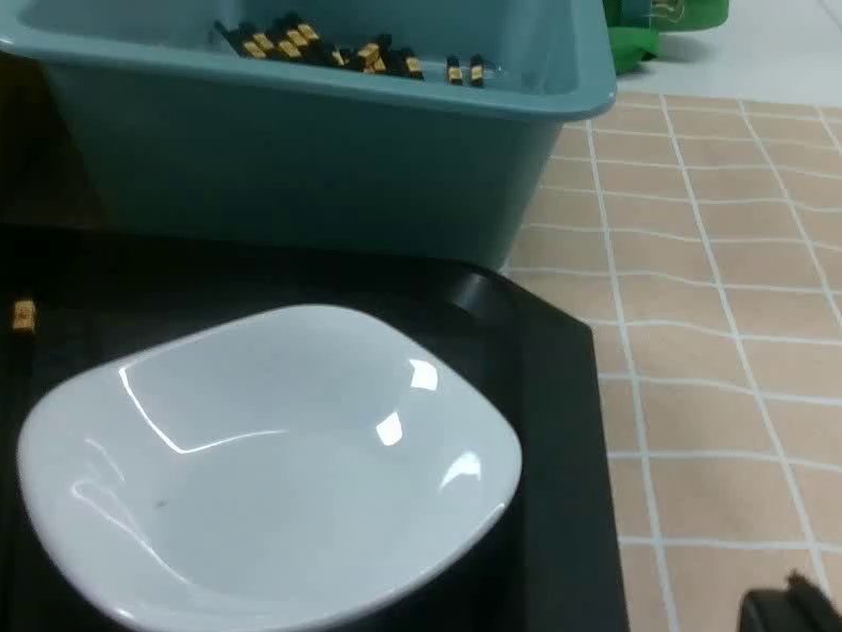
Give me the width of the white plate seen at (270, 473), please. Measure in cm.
12.5 cm
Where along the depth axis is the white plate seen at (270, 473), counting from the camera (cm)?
29.6 cm
